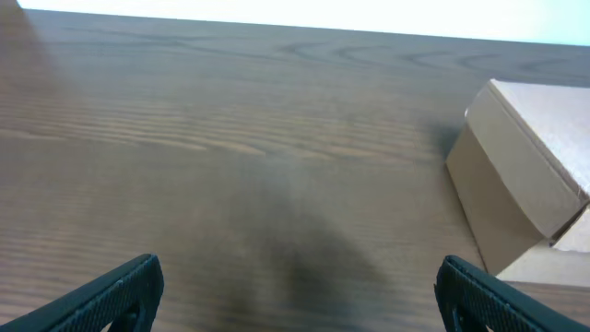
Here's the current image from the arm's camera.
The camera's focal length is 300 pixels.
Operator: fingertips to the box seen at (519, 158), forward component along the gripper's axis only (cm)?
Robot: around 11.5 cm
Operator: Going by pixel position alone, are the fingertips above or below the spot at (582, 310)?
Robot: above
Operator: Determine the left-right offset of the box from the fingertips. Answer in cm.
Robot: 15.3 cm to the right
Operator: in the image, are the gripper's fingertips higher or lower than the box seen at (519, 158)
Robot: lower
